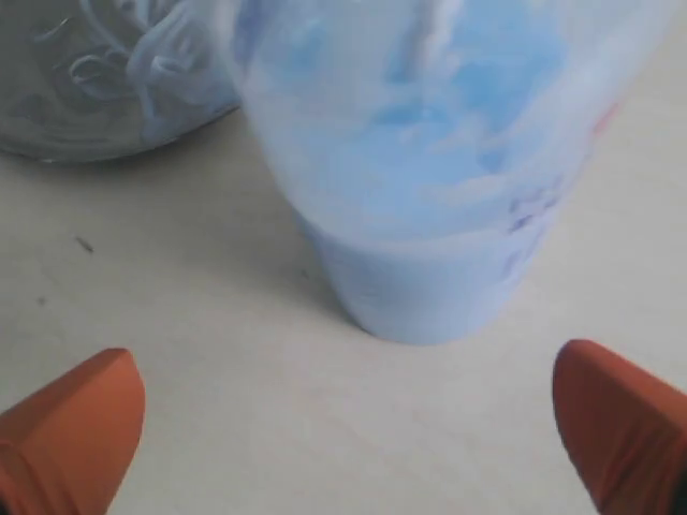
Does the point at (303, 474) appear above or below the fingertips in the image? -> below
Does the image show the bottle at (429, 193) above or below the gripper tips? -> above
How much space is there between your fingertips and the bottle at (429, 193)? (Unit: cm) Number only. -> 4.9
